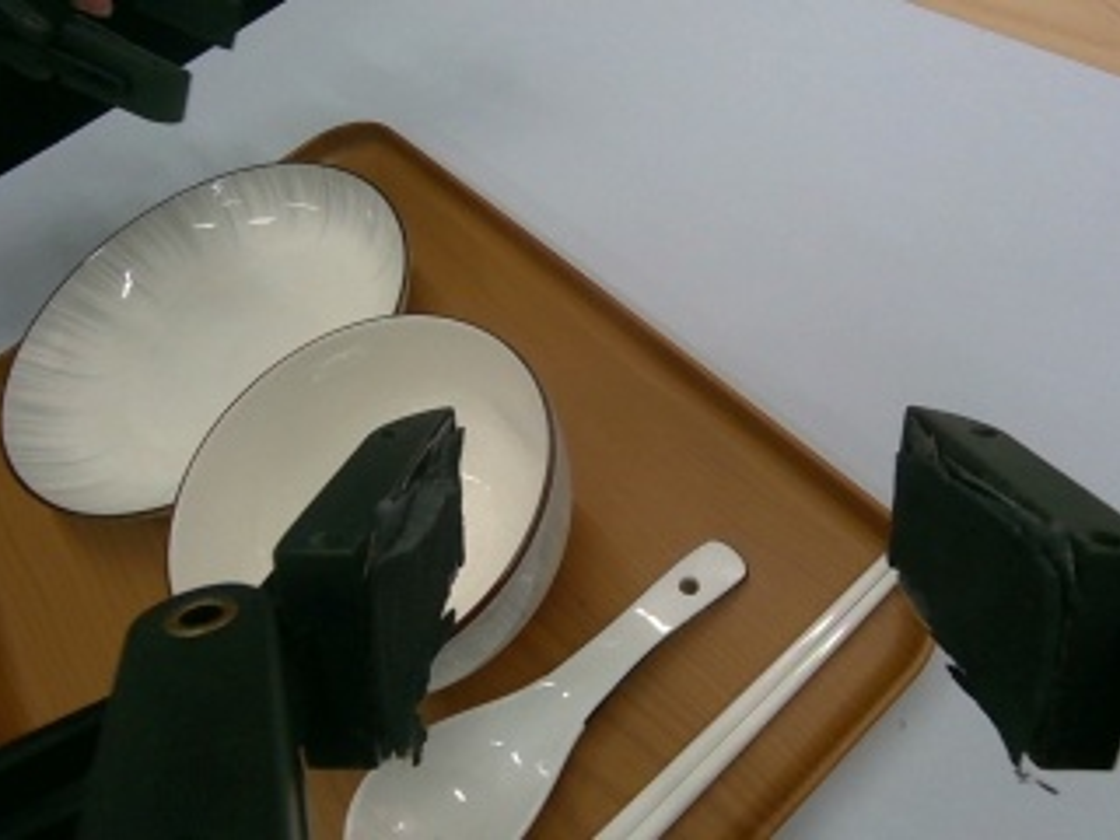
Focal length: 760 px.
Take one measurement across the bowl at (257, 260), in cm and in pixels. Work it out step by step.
True span ~ 18.3 cm
Edges: (18, 471), (365, 182)
Apparent span = sqrt((365 - 18)**2 + (471 - 182)**2) = 452 px
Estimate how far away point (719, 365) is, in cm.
28.5
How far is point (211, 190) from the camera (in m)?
0.364
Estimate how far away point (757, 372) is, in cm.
28.0
